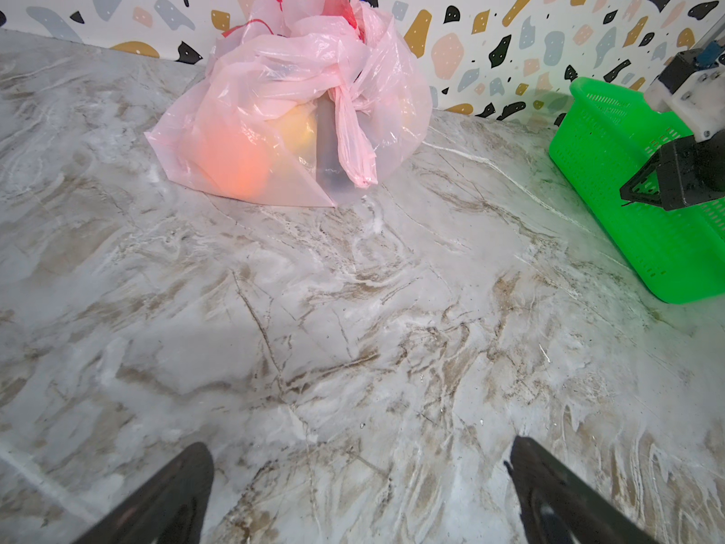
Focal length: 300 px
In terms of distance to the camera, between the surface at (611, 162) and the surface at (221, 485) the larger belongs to the surface at (611, 162).
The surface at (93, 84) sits 32.4 centimeters from the camera.
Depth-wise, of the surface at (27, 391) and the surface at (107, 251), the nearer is the surface at (27, 391).
